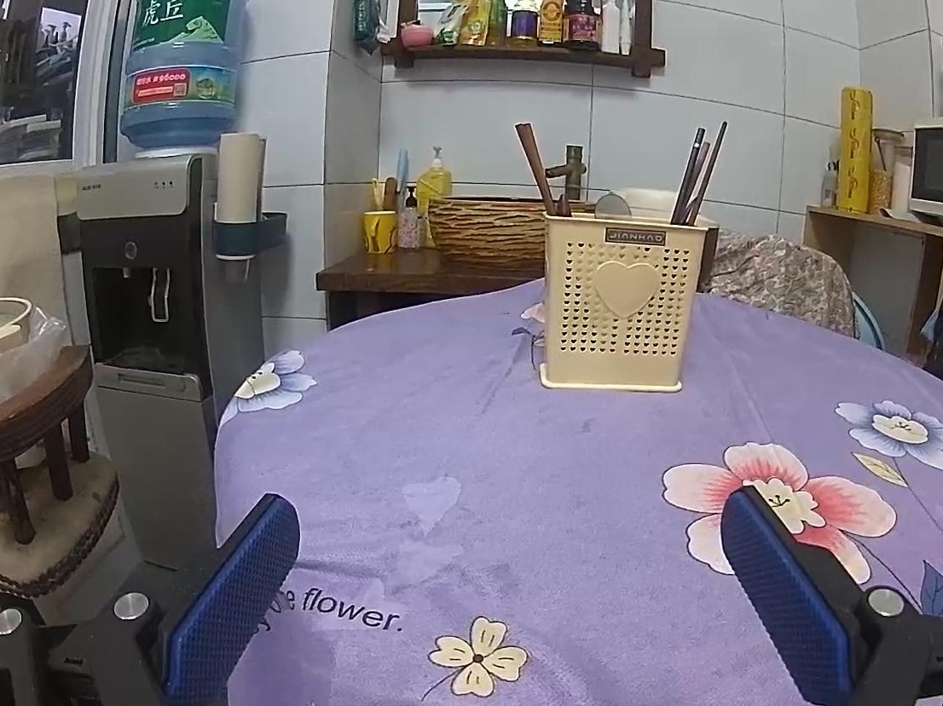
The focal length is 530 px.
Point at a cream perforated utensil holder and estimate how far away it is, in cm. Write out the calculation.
Pixel: (621, 278)
Edge pixels: (546, 301), (691, 306)
Apparent size = √((691 - 546)² + (306 - 301)²) = 145 px
True size ≈ 13.2 cm
Depth = focal length · true size / apparent size = 530 · 13.2 / 145 = 48.2 cm
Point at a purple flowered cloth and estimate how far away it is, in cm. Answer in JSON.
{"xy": [511, 659], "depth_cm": 18.8}
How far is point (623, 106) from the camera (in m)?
1.33
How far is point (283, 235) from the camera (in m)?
1.00
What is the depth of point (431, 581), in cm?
23.1
